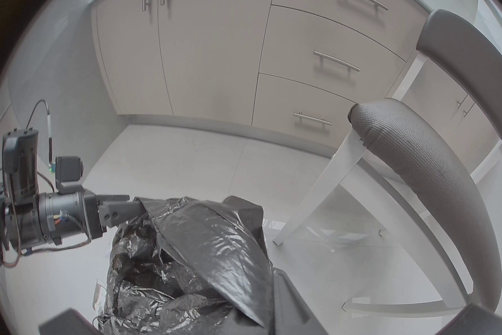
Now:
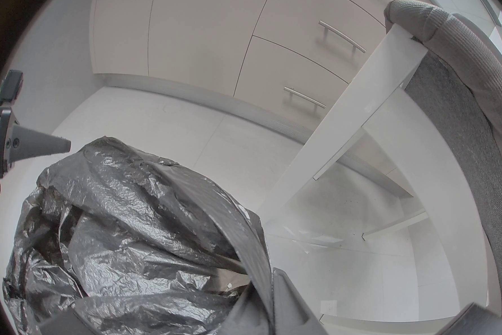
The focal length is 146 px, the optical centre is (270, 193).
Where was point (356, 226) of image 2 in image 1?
[373, 224]
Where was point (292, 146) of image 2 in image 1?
[308, 157]
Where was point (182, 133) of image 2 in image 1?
[213, 163]
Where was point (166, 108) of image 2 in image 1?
[194, 140]
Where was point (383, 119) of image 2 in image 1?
[349, 180]
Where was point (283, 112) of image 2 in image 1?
[296, 132]
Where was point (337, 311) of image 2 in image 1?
[357, 300]
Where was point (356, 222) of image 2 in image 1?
[373, 220]
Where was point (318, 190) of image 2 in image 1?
[335, 196]
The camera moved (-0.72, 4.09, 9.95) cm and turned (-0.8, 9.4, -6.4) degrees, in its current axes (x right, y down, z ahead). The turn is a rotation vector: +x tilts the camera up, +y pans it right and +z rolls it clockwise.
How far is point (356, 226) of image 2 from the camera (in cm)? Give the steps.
Same point in image 1: (373, 224)
Lens distortion: too large to triangulate
Estimated depth ≈ 55.6 cm
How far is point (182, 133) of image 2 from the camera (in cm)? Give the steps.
Same point in image 1: (213, 163)
Lens distortion: too large to triangulate
Estimated depth ≈ 44.1 cm
